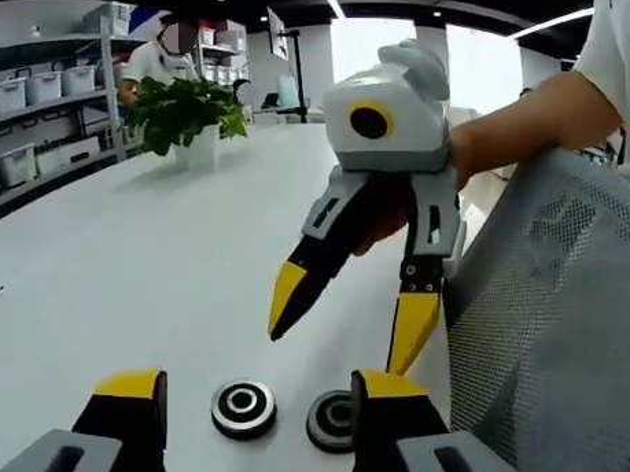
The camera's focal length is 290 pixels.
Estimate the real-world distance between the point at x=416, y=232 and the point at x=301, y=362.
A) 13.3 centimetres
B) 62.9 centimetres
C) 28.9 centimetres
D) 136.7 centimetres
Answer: A
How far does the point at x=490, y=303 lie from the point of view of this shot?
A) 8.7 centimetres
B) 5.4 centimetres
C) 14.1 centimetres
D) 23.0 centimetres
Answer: D
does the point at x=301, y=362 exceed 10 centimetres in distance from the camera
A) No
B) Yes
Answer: B
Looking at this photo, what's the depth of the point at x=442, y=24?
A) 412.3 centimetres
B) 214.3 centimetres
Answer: A
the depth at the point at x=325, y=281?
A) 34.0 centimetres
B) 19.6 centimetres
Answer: B
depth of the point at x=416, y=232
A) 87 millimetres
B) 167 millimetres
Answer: B
